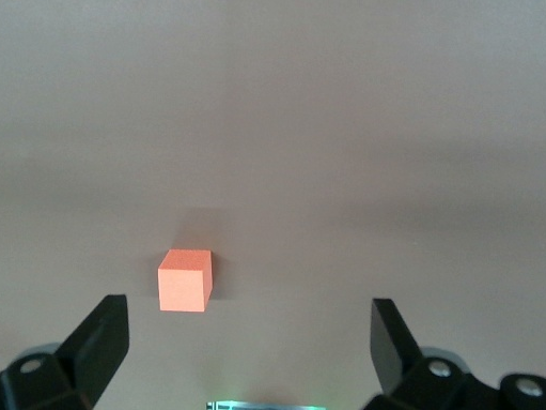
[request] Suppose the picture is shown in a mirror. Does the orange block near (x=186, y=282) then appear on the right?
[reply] Yes
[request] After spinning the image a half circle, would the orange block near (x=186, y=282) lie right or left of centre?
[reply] Right
